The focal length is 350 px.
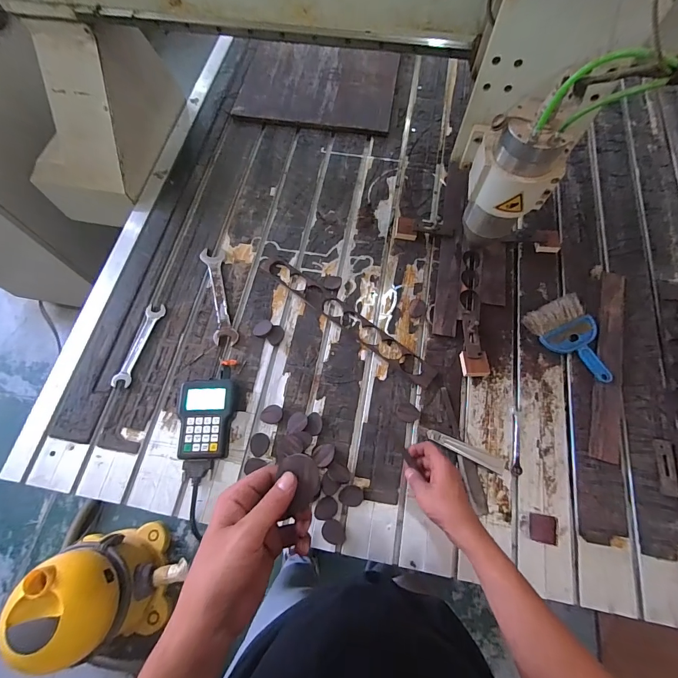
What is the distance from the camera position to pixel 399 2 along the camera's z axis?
1.907 feet

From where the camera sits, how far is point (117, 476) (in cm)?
66.4

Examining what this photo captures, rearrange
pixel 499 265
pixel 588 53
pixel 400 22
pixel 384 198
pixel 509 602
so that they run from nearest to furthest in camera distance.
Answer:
pixel 509 602 < pixel 588 53 < pixel 400 22 < pixel 499 265 < pixel 384 198

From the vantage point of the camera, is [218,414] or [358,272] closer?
[218,414]

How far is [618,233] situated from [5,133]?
156.7 centimetres

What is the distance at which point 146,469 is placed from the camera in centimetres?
66.5

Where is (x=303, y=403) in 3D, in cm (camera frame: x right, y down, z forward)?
(-7.2, 12.9, 70.7)

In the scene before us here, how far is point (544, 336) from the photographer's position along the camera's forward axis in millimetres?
734

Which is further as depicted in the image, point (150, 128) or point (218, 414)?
point (150, 128)

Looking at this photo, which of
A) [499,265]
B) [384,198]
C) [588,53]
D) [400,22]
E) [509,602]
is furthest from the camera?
[384,198]

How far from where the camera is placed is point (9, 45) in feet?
2.891

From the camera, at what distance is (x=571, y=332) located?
733 mm

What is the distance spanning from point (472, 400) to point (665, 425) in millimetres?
361

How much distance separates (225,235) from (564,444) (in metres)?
0.863

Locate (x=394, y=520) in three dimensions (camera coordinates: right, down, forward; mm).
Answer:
(98, 324, 629)

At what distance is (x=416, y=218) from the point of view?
86.0 centimetres

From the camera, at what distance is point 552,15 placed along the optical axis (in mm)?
466

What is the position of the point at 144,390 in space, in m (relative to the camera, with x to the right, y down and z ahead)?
(-0.397, 0.105, 0.720)

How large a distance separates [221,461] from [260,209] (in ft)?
1.970

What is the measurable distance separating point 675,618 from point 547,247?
71.2cm

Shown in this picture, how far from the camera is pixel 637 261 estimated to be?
80.2cm

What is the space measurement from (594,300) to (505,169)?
392 millimetres

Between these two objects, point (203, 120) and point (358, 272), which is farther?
point (203, 120)
